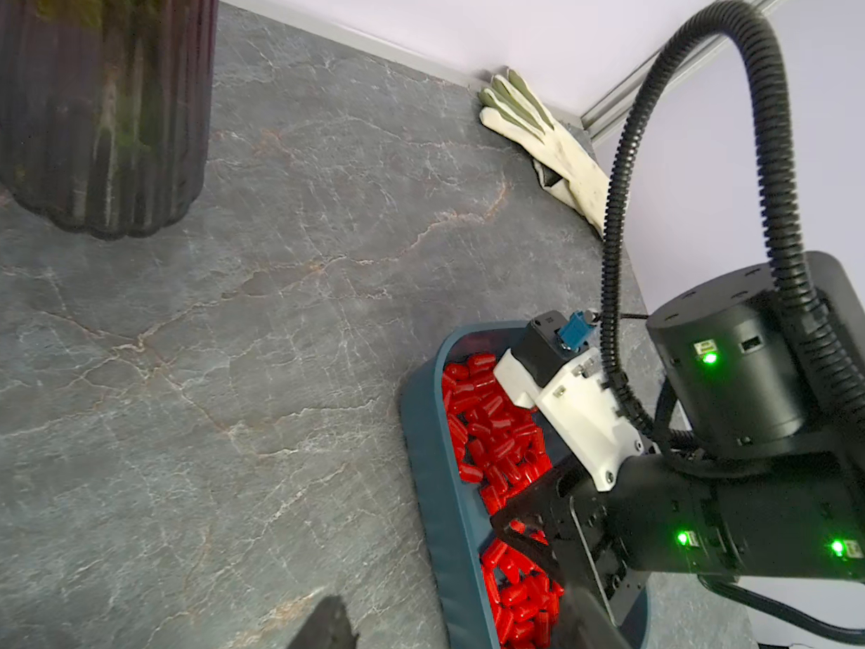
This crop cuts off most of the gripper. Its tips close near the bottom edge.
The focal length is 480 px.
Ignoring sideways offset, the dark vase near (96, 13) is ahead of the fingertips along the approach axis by 0.147 meters.
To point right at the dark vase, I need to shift 0.129 meters left and 0.114 meters up.
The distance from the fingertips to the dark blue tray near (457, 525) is 0.197 meters.
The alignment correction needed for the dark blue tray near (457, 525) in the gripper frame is 0.007 meters right and 0.128 meters down.
